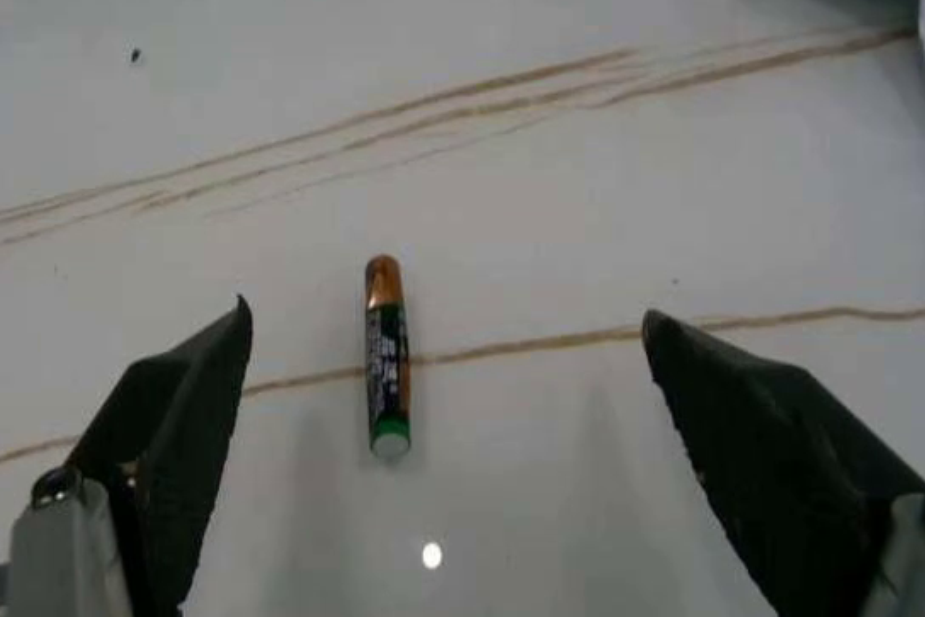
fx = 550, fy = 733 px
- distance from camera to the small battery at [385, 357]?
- 13.7 centimeters
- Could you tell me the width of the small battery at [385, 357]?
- 1.1 centimeters
